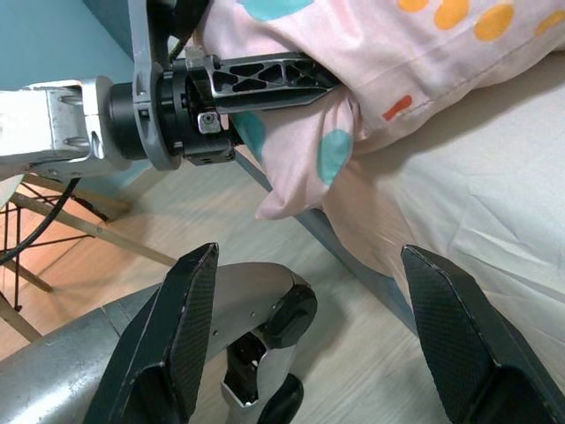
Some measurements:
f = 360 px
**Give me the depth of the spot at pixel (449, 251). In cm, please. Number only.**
23.1

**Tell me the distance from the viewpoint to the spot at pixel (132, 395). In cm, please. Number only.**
6.2

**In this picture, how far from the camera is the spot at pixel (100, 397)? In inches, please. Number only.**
2.4

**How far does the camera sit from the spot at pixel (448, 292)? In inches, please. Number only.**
3.3

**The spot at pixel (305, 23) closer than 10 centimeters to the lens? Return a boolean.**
false

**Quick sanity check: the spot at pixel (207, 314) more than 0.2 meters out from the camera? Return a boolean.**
false

